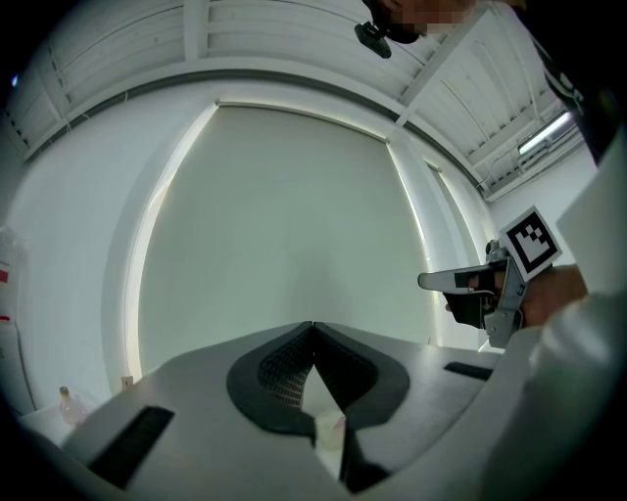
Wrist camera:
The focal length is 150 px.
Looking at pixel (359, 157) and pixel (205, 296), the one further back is pixel (359, 157).
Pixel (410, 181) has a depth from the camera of 1086 millimeters.
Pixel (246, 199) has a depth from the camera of 607 millimeters.
